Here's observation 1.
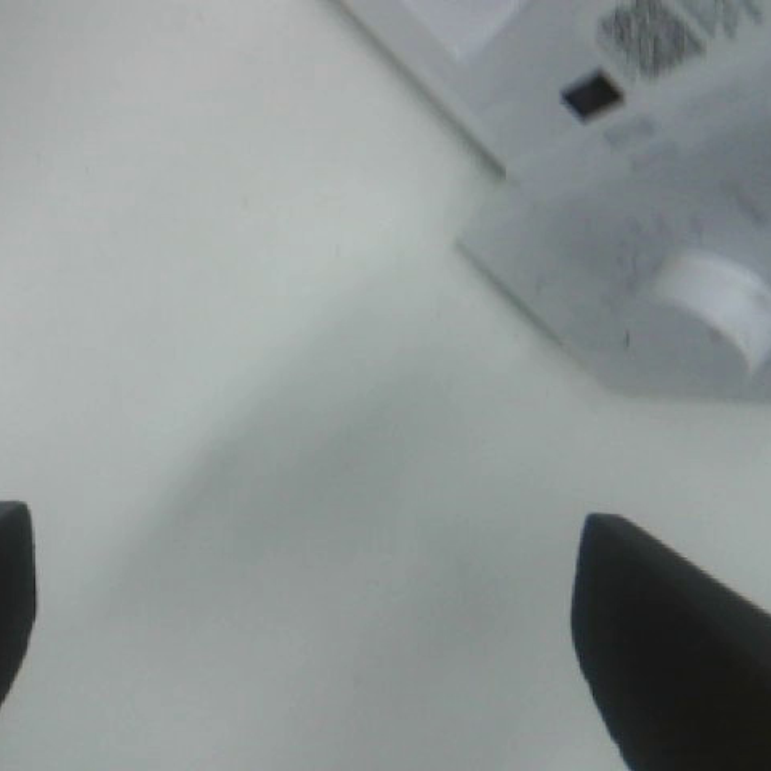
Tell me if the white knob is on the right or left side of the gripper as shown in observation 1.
right
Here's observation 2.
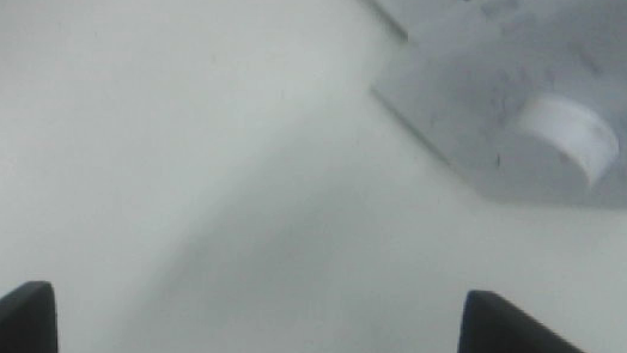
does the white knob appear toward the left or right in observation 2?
right
